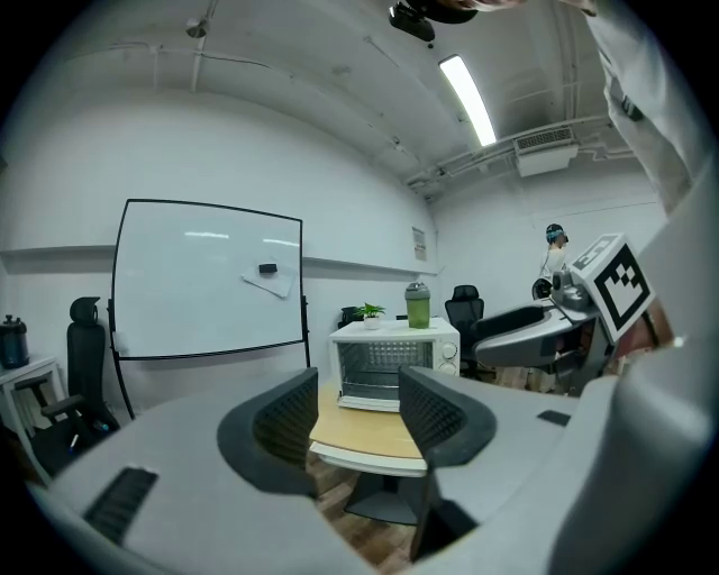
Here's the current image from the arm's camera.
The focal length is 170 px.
Query: What is the distance between the spot at pixel 320,275 and the spot at pixel 488,312, measured point to point?
a) 2.84 meters
b) 1.87 meters
Result: a
Query: What is the distance between the spot at pixel 229,194 and the spot at pixel 416,277, measured point to point?
a) 1.38 meters
b) 2.74 meters
c) 1.95 meters
d) 3.86 meters
Result: b
Query: What is the distance between the spot at pixel 461,265 and the spot at pixel 293,229, measured point to point?
a) 3.00 meters
b) 1.54 meters
c) 11.32 meters
d) 5.82 meters
Result: a
Query: Depth reading at the spot at pixel 293,229?
a) 1.18 meters
b) 0.15 meters
c) 0.30 meters
d) 0.59 meters
Result: a
Query: Does the spot at pixel 320,275 lie beyond 3 meters of the camera?
a) Yes
b) No
Result: b
Query: Is it the case that the spot at pixel 229,194 is closer to the camera than the spot at pixel 507,307?
a) Yes
b) No
Result: a
